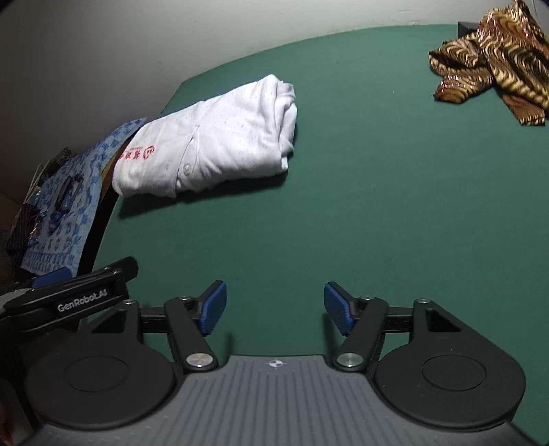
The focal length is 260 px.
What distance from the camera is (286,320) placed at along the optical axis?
18.8 centimetres

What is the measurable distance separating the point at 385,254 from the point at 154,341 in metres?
0.223

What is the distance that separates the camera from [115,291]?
15.2 cm

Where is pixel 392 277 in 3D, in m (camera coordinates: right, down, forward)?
(0.086, 0.040, 0.176)

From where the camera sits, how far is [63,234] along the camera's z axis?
0.433m

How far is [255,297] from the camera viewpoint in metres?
0.206

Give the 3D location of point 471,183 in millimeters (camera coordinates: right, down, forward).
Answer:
(178, -38, 184)

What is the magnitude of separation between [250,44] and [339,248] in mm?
515

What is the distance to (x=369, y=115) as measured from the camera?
0.877ft

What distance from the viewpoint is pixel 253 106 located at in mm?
281

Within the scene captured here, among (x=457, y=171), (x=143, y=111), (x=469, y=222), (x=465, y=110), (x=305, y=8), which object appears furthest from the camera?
(x=143, y=111)

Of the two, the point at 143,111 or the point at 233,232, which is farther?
the point at 143,111

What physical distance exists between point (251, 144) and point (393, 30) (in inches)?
17.41

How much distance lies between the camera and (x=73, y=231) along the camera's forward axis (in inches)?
16.13

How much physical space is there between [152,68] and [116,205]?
404mm

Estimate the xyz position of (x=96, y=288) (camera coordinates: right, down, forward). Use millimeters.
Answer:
(-125, 44, 141)

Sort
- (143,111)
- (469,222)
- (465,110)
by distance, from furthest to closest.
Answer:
(143,111)
(465,110)
(469,222)

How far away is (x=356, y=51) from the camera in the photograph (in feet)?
1.181

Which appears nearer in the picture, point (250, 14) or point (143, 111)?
point (250, 14)

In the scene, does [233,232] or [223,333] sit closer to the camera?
[223,333]

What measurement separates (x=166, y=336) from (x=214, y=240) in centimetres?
10.7

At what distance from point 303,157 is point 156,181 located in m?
0.174

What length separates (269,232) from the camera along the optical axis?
0.234 meters
